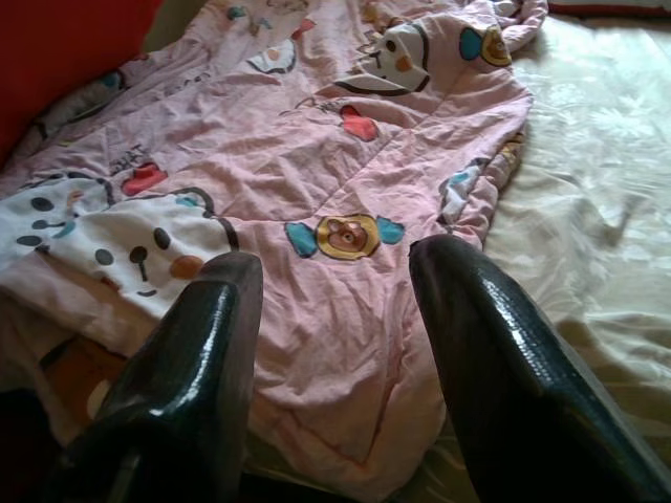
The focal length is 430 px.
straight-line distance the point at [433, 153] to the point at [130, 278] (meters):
0.406
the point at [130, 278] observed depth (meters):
0.394
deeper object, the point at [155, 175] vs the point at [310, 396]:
point at [155, 175]
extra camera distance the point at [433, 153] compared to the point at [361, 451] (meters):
0.202
